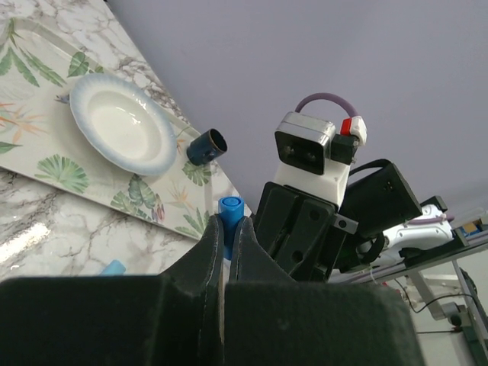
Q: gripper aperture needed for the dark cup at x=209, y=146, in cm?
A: 6.1
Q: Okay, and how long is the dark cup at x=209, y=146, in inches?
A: 3.7
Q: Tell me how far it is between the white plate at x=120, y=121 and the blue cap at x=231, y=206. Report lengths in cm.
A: 49.3
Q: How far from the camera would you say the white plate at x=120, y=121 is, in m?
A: 0.557
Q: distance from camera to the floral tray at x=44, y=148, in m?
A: 0.428
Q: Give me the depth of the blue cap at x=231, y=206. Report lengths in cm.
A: 13.9
